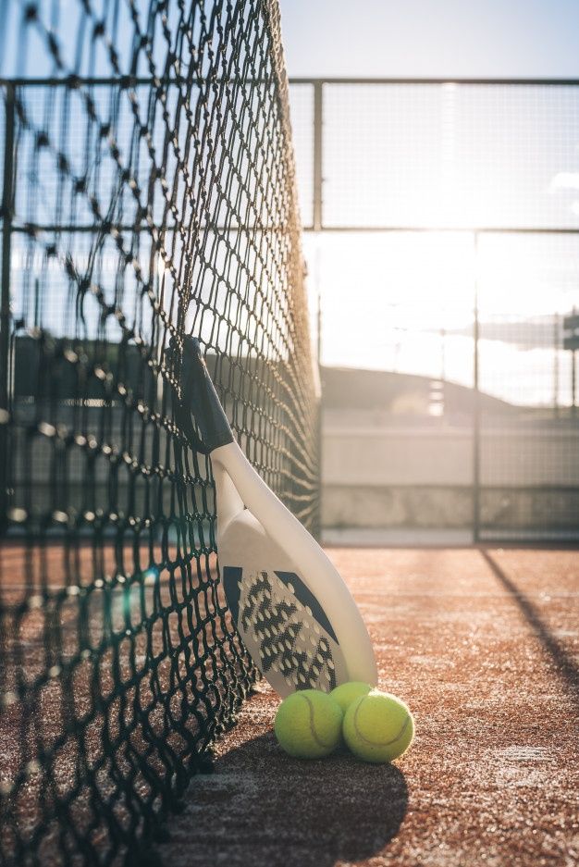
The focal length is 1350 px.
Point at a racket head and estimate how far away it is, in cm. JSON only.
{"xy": [277, 611], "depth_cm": 134.8}
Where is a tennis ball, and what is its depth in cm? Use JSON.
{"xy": [378, 727], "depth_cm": 124.4}
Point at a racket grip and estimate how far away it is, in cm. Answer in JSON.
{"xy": [203, 398], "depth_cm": 131.3}
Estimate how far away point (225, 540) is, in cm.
135.8
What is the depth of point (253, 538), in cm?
134.6
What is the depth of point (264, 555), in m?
1.345
